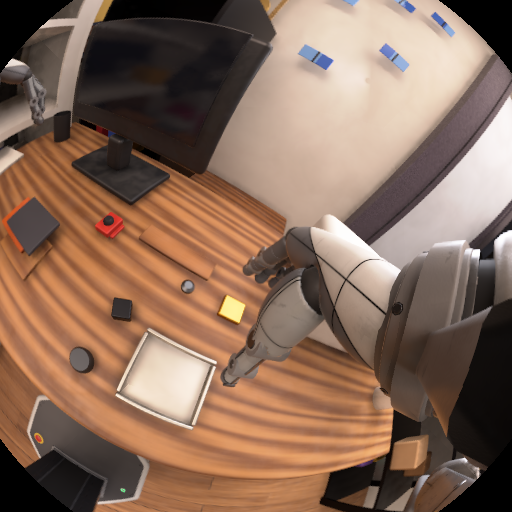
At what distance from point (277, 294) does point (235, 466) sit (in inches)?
14.42

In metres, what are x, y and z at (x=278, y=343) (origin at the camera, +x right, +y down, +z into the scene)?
(0.012, 0.047, 0.093)

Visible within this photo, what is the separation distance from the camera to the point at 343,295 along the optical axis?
63 mm

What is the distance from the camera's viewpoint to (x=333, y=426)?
30.3 centimetres

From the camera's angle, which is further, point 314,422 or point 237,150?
point 237,150

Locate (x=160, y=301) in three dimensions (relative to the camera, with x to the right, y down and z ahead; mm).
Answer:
(-177, 84, 314)

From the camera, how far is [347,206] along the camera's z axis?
1089mm

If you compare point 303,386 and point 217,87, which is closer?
point 217,87

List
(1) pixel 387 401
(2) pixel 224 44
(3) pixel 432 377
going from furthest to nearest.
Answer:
(1) pixel 387 401, (2) pixel 224 44, (3) pixel 432 377

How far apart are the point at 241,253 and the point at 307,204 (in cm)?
83.4

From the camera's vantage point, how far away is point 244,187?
118.6 cm

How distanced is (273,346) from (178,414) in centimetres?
26.8

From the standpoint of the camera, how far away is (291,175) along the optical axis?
1.056m

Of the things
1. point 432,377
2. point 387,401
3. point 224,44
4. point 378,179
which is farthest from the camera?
point 378,179

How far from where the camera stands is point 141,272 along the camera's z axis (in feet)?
1.061

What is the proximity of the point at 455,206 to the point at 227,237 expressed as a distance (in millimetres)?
1441

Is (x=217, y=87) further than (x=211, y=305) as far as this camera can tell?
No

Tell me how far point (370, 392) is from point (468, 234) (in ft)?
4.713

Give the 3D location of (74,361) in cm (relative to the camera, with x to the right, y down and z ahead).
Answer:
(-27.5, 16.0, 15.8)

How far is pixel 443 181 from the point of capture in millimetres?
671

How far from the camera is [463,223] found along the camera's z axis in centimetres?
75.1

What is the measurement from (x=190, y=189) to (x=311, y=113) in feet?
2.553

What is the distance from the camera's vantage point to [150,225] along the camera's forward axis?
1.249 feet
